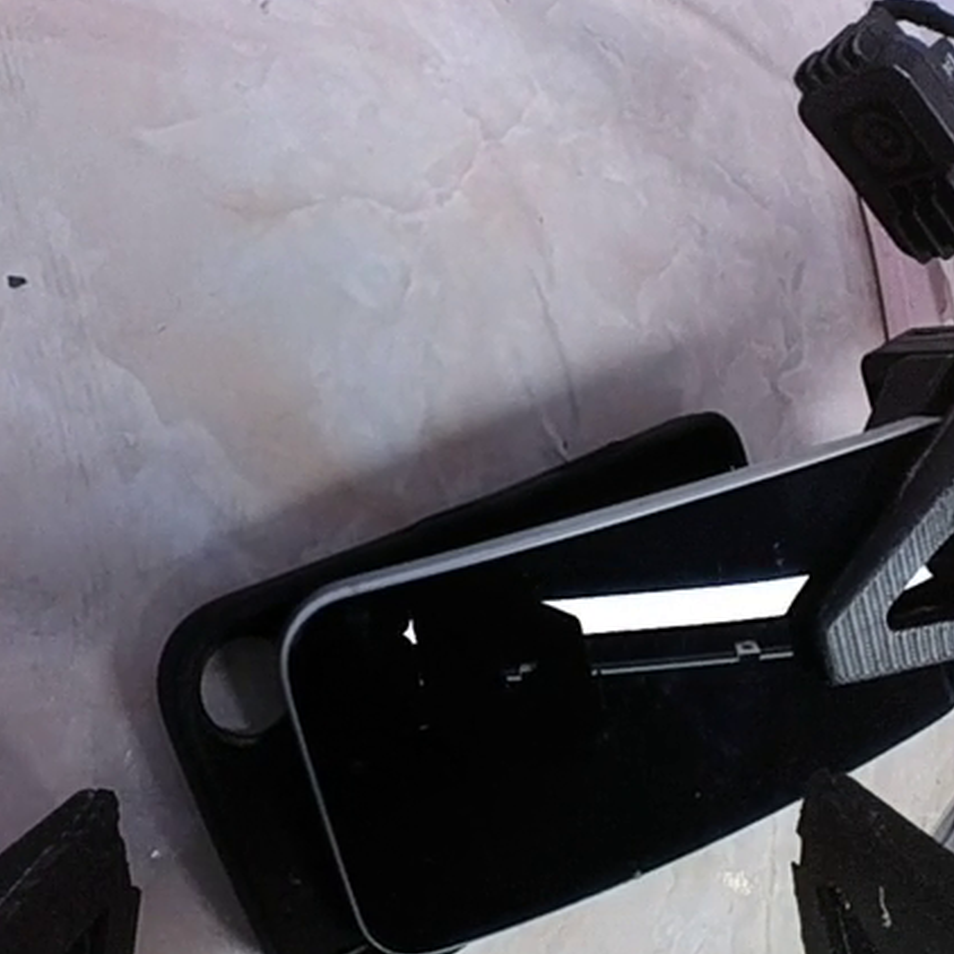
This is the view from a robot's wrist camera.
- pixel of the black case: (197, 767)
